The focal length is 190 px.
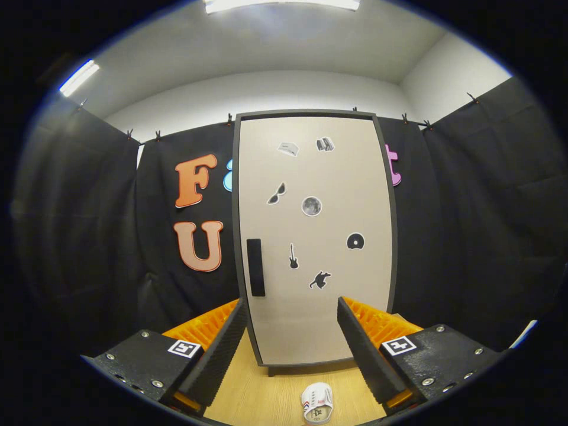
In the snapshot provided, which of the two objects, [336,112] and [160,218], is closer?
[336,112]

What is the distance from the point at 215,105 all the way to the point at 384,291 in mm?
1482

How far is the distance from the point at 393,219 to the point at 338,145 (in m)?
0.235

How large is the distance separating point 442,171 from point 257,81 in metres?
1.464

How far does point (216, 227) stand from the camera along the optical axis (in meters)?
0.919

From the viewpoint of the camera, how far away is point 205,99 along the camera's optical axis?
1.112 metres

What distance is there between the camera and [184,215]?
3.112 ft

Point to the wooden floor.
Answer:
(264,397)

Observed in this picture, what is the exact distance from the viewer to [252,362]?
495mm

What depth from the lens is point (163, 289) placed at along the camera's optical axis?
0.878 m

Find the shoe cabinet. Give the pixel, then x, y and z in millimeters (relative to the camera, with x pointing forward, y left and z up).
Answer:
(315, 236), at (408, -66, -57)

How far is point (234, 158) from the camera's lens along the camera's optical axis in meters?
0.446

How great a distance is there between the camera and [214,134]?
3.223 ft

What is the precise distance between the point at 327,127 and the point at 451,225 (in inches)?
37.43

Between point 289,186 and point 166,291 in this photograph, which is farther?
point 166,291

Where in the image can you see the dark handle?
(256, 268)

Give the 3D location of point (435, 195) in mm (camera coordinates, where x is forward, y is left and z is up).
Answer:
(894, -894, 132)

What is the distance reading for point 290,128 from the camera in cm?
43.4

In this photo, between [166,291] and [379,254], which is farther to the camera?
[166,291]

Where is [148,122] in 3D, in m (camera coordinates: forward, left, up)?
(1.109, 1.104, 0.854)
